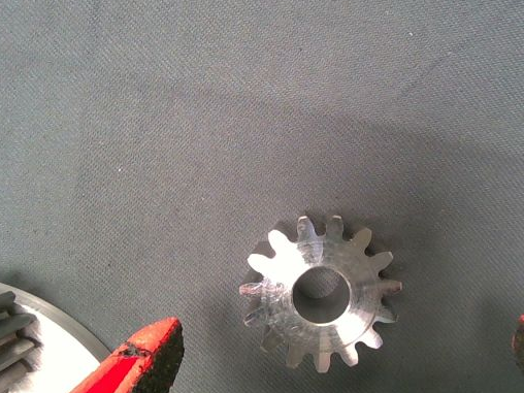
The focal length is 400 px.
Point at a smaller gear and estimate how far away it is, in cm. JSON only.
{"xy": [315, 251], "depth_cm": 10.7}
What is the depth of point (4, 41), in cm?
11.7
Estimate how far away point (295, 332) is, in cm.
10.6
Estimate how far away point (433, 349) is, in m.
0.133
